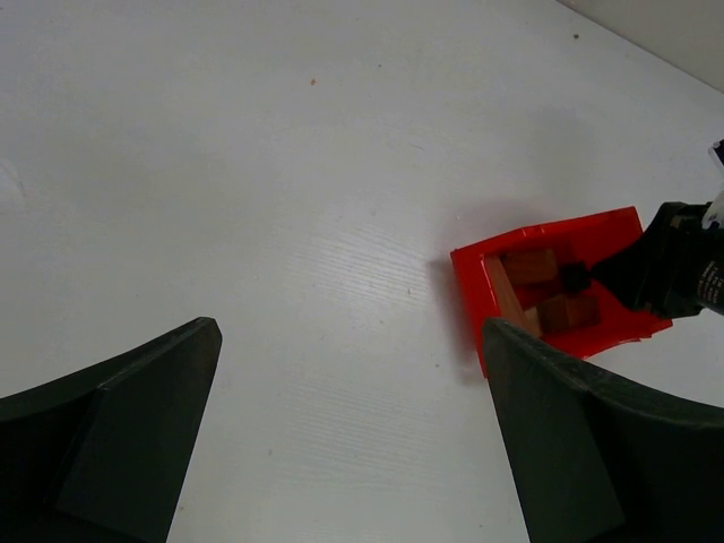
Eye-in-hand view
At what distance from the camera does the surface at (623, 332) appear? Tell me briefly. It's roughly 40cm from the lens.
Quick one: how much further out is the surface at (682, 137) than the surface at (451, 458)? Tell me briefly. It's 19cm deeper.
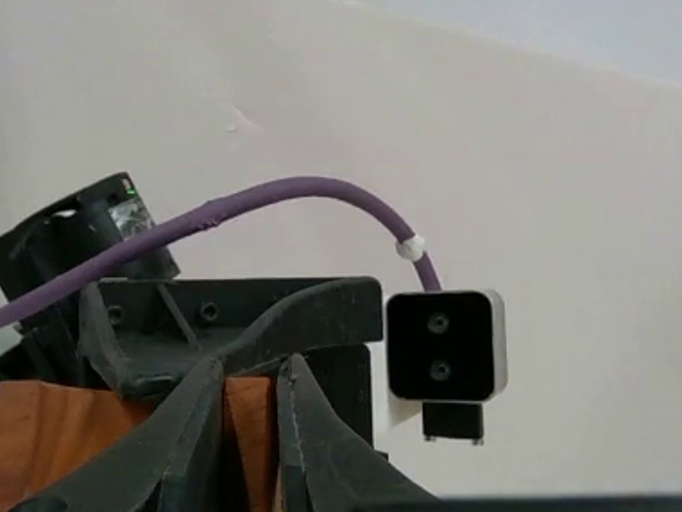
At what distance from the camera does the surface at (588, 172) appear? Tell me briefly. It's roughly 66cm from the lens.
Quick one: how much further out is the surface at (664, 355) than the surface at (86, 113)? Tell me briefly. It's 12cm deeper.
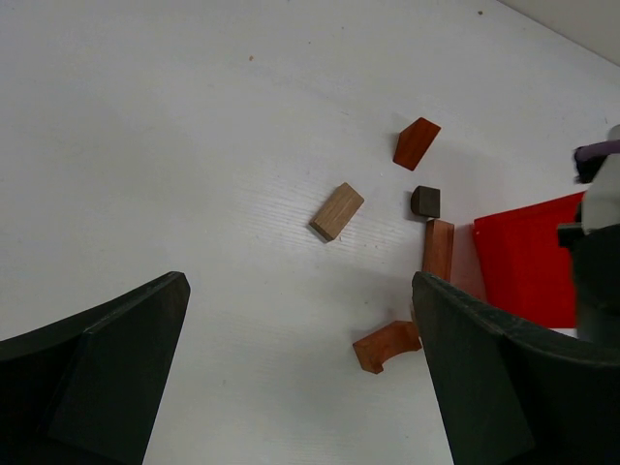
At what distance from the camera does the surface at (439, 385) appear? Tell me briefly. It's roughly 12cm from the lens.
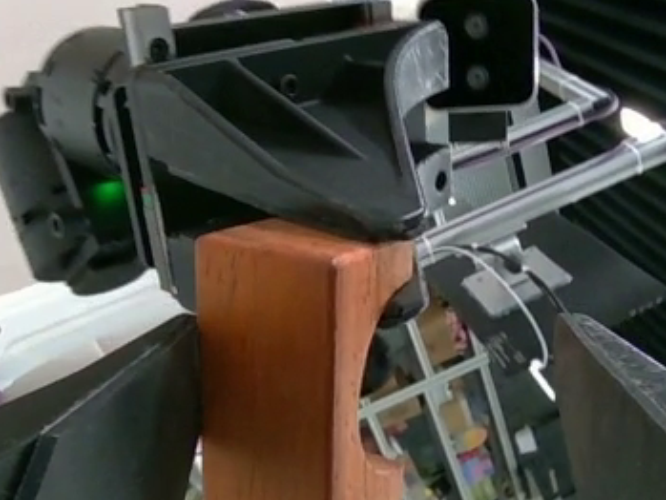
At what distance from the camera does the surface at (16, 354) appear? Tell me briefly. It's roughly 54cm from the lens.
